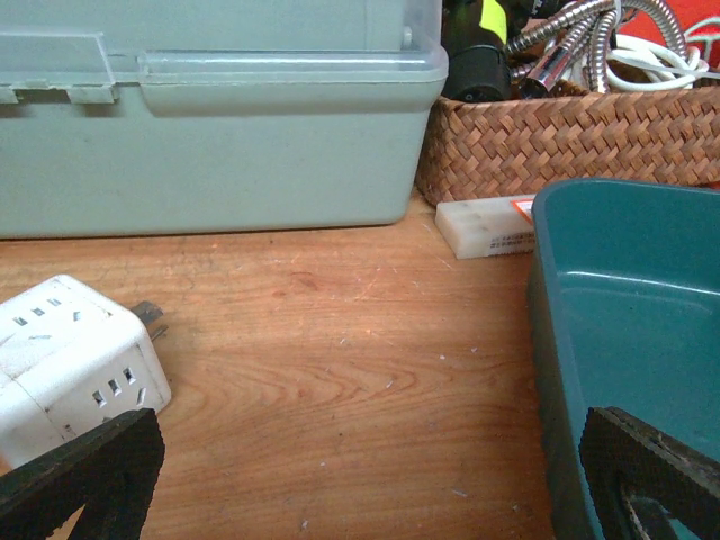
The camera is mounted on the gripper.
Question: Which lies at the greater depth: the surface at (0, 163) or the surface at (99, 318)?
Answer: the surface at (0, 163)

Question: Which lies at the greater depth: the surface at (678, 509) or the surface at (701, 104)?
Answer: the surface at (701, 104)

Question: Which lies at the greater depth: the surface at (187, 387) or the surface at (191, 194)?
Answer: the surface at (191, 194)

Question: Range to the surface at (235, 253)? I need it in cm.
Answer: 29.3 cm

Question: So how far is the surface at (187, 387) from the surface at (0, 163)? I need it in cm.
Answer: 17.9 cm

